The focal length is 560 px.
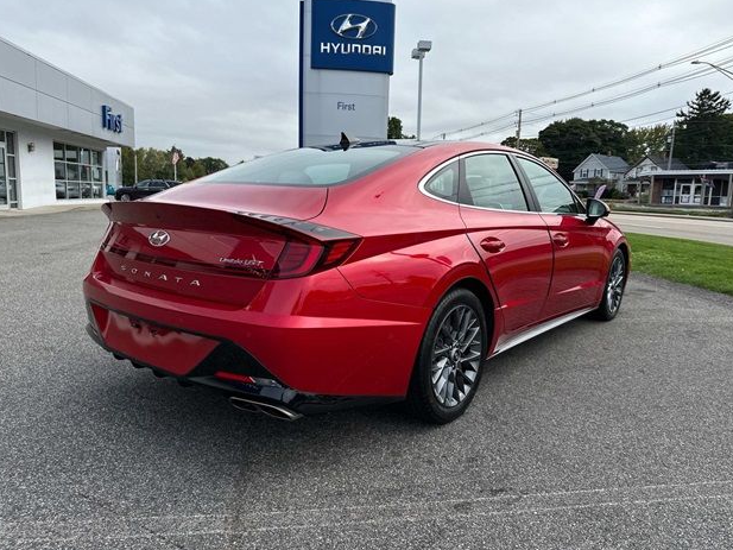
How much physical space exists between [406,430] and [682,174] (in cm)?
6431

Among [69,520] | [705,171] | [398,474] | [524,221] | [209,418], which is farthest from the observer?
[705,171]

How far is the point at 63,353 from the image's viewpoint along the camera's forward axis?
4.14 metres

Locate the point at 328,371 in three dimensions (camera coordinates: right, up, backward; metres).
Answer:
(-0.17, -0.42, -2.45)

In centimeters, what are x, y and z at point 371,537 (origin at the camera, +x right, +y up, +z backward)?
(2, -101, -217)

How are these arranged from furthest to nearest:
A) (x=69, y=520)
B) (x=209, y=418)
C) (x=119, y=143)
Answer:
(x=119, y=143) → (x=209, y=418) → (x=69, y=520)

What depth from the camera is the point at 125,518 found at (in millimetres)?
2225

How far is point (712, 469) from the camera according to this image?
2.76m

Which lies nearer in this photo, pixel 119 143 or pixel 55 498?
pixel 55 498

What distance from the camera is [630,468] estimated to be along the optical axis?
2.74 m

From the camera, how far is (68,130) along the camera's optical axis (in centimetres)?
2338

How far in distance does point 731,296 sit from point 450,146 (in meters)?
5.36

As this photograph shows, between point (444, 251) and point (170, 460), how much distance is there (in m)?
1.69

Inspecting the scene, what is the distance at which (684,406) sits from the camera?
3516 millimetres

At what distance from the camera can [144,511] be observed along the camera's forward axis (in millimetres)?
2276

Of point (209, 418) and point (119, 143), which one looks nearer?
point (209, 418)

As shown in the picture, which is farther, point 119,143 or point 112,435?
point 119,143

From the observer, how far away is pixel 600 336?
16.6 feet

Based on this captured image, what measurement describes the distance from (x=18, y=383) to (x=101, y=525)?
1827 mm

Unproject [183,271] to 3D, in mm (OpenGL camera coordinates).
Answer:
(-843, 17, -2595)

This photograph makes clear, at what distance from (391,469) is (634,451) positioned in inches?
50.5

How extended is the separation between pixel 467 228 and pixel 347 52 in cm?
1233

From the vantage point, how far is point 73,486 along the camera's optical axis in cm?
243
